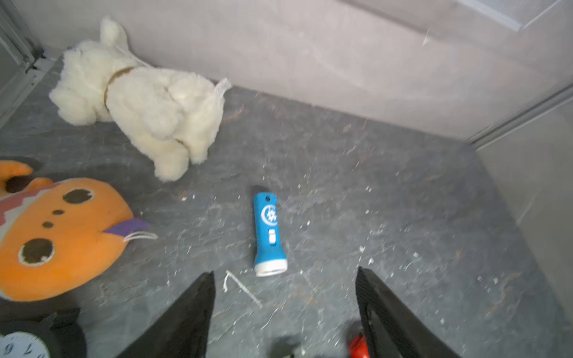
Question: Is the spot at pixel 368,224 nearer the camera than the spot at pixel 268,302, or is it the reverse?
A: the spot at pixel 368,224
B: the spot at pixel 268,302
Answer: B

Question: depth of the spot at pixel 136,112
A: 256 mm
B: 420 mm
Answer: A

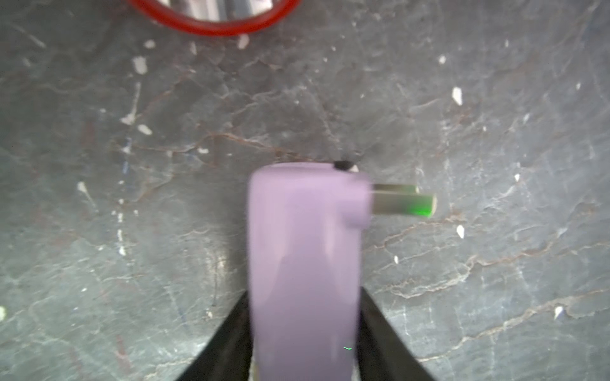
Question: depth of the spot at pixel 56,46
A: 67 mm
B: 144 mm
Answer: A

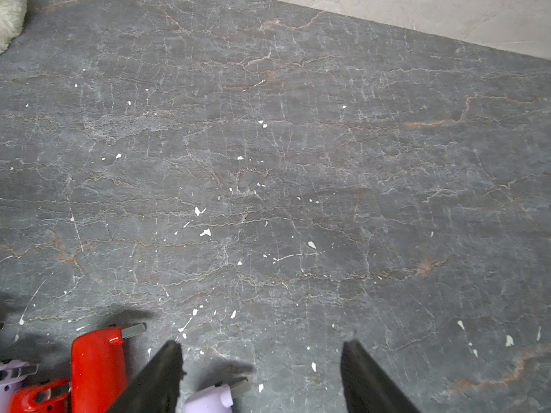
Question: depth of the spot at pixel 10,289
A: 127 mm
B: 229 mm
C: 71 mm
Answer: B

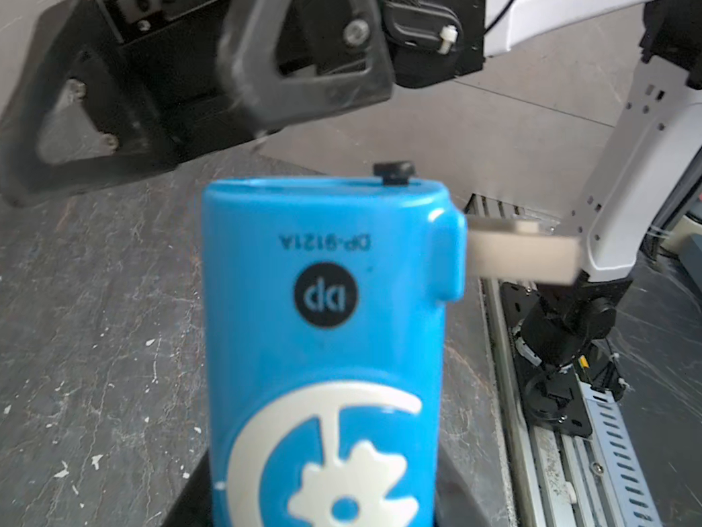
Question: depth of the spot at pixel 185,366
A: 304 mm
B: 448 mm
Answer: B

